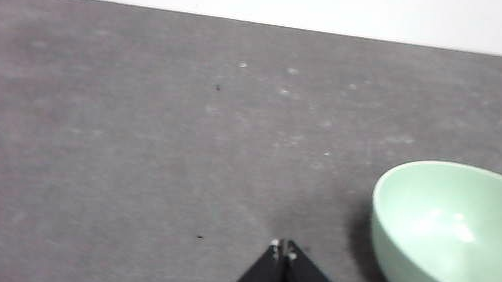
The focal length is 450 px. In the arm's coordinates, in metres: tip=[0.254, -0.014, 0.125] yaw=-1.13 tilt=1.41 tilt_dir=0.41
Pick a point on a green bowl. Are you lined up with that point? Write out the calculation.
Green bowl: pixel (479, 253)
Going straight down, the gripper lands: below the image
Offset right in the image ≈ 0.164 m
Offset up in the image ≈ 0.153 m
Image right, in the arm's axes = (cos(yaw), sin(yaw)) = (cos(-1.13), sin(-1.13)) = (0.427, -0.904)
Image up, in the arm's axes = (-sin(yaw), cos(yaw)) = (0.904, 0.427)
Move = offset right × image right + offset up × image up = 0.164 × (0.427, -0.904) + 0.153 × (0.904, 0.427) = (0.208, -0.083) m
Target = tip + move = (0.254, -0.014) + (0.208, -0.083) = (0.462, -0.097) m
Length of the move = √(0.208² + (-0.083)²) = 0.224 m
Lined up (within 0.02 m)? 0.224 ≥ 0.02, so no
